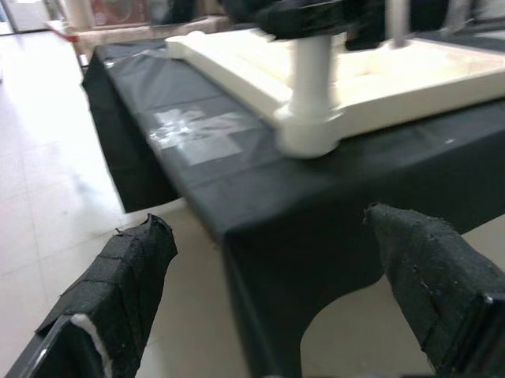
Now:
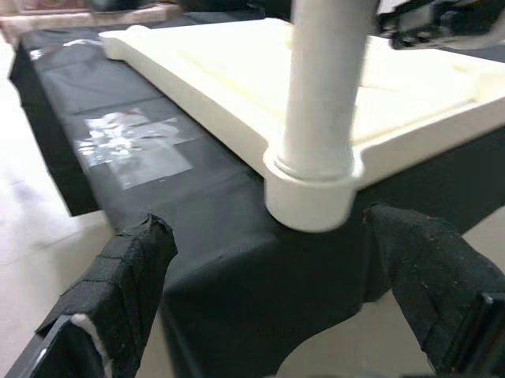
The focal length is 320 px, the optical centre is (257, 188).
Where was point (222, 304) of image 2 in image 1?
[266, 251]
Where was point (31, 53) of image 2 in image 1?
[105, 62]
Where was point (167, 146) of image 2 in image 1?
[223, 135]
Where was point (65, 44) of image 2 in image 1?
[134, 55]
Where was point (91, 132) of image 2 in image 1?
[161, 123]
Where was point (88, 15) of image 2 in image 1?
[148, 28]
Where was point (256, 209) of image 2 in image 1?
[297, 182]
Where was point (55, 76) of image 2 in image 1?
[128, 80]
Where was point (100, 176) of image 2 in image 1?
[170, 156]
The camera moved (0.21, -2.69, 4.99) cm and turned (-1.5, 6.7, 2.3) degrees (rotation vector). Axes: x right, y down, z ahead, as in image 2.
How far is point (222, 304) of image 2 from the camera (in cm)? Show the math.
In image 1: (266, 251)
Lens distortion: small
Without the rotation = (266, 251) rotated by (1.5, -6.7, -2.3) degrees = (231, 243)
Shift in y = 243 - 304 = -61 px
Pixels from centre = 243 - 188 = 55 px
Depth = (focal length * move down - pixels from centre * move ahead) / shift = (320 * (-2.69) - 55 * 4.99) / (-61) = (-860.8 - 274.45) / (-61) = -1135.25 / (-61) = 18.6 cm
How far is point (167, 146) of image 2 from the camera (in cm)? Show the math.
In image 1: (223, 135)
Lens distortion: small
Without the rotation = (223, 135) rotated by (1.5, -6.7, -2.3) degrees = (182, 127)
Shift in y = 127 - 146 = -19 px
Pixels from centre = 127 - 188 = -61 px
Depth = (focal length * move down - pixels from centre * move ahead) / shift = (320 * (-2.69) - (-61) * 4.99) / (-19) = (-860.8 - (-304.39)) / (-19) = -556.41 / (-19) = 29.3 cm
